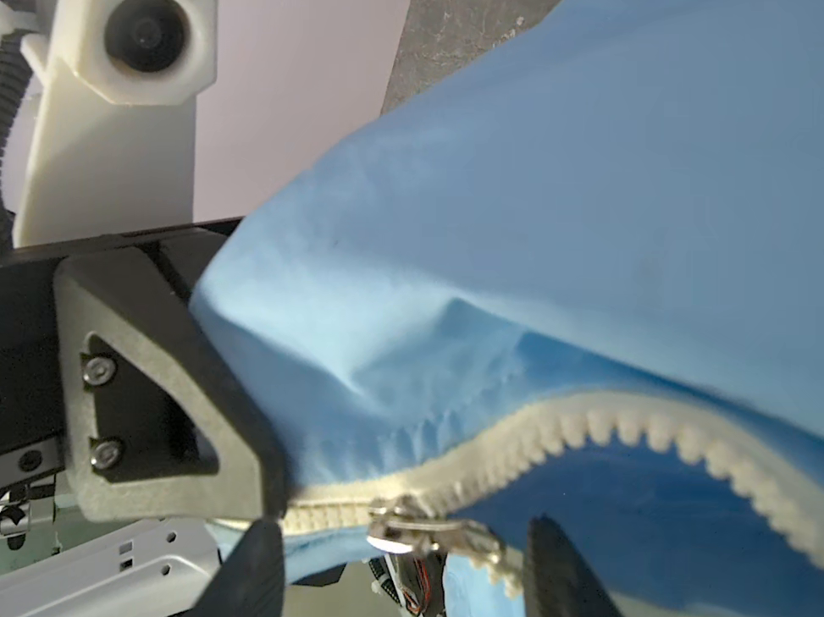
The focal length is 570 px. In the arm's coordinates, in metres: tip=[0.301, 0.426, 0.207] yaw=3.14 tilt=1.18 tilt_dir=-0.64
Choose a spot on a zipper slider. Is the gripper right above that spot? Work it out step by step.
Zipper slider: at (406, 531)
Where the gripper would land: (428, 540)
Error right in the picture ≈ -0.005 m
Error up in the picture ≈ 0.000 m
Picture right, in the arm's axes = (cos(yaw), sin(yaw)) = (cos(3.14), sin(3.14)) = (-1.000, 0.002)
Picture up, in the arm's axes = (-sin(yaw), cos(yaw)) = (-0.002, -1.000)
Move = error right * picture right + error up * picture up = -0.005 * (-1.000, 0.002) + 0.000 * (-0.002, -1.000) = (0.005, 0.000) m
Target = tip + move = (0.301, 0.426) + (0.005, 0.000) = (0.306, 0.426) m
Distance to move = sqrt(0.005^2 + 0.000^2) = 0.005 m
Lined up (within 0.02 m)? 0.005 < 0.02, so yes
